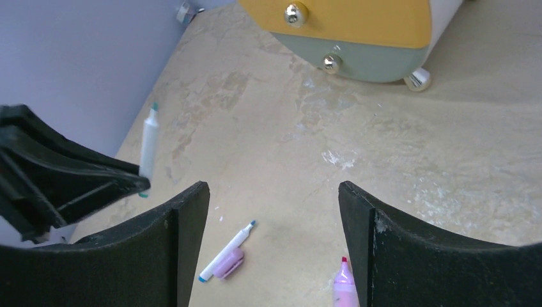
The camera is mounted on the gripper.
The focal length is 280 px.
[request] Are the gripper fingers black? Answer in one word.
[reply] Yes
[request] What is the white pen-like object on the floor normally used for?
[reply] Writing or drawing
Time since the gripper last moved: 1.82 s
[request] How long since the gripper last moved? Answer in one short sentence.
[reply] The gripper last moved 1.82 s ago.
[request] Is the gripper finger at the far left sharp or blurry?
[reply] Somewhat blurry
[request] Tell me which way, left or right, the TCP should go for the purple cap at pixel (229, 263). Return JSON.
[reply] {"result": "left"}
